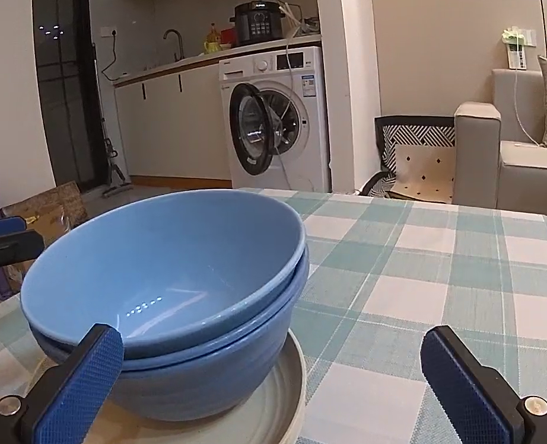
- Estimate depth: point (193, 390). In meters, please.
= 0.14
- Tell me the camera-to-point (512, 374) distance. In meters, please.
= 0.21
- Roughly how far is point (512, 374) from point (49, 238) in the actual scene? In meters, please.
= 1.61
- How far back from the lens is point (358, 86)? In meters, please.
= 1.71
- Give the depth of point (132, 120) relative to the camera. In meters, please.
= 2.58
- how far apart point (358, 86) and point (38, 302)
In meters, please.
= 1.80
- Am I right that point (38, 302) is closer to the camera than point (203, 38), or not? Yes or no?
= yes
